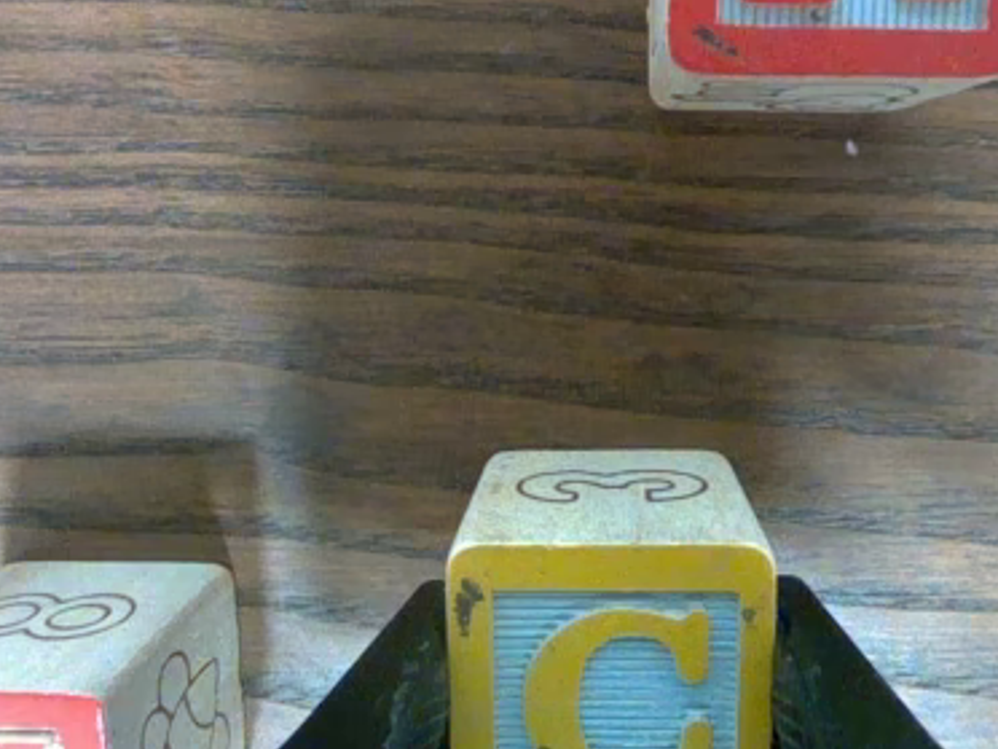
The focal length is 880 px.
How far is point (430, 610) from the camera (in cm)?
8.5
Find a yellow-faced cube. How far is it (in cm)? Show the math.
Location: (613, 565)
Endpoints: (449, 629), (773, 629)
Size in the image = 773 - 449 = 324 px
Physical size ≈ 2.8 cm
Depth = focal length × physical size / size in the image = 880 × 2.8 / 324 = 7.6 cm
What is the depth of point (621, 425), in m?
0.107
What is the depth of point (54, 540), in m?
0.110
